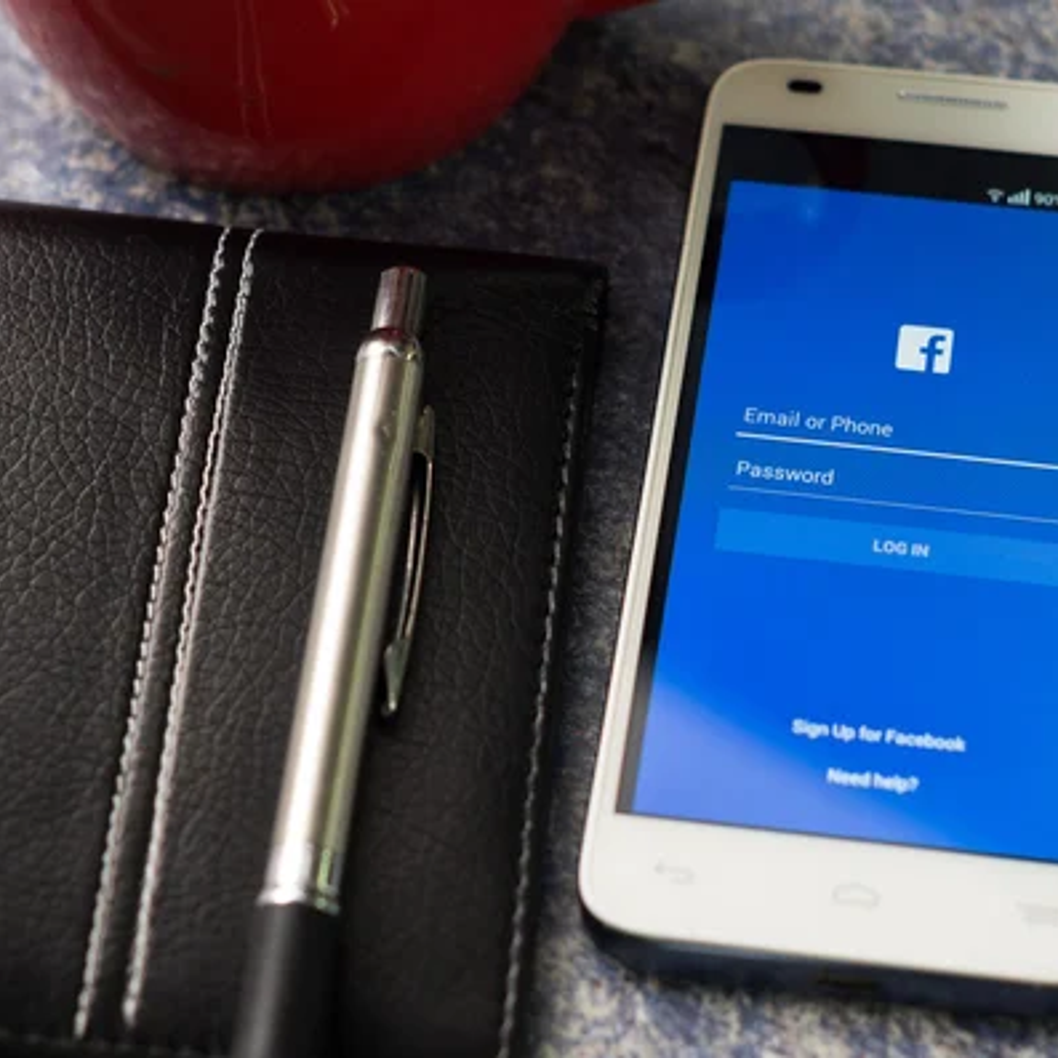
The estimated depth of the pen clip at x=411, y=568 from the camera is 13.1 inches.
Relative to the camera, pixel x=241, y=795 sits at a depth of 12.7 inches.
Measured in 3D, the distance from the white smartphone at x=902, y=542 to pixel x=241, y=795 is 3.3 inches.
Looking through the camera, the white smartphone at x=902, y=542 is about 13.3 inches away.
